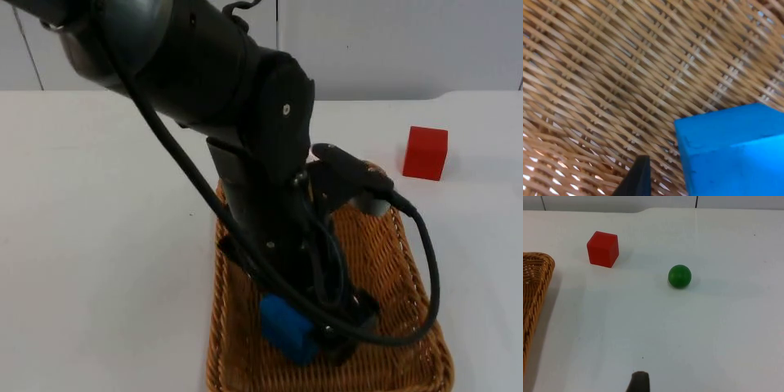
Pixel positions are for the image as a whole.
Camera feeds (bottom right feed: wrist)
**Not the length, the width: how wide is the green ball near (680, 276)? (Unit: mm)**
43

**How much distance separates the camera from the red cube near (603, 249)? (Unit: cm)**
54.8

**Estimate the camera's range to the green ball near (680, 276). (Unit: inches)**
20.2

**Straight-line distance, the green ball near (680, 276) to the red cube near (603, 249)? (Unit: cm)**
15.9

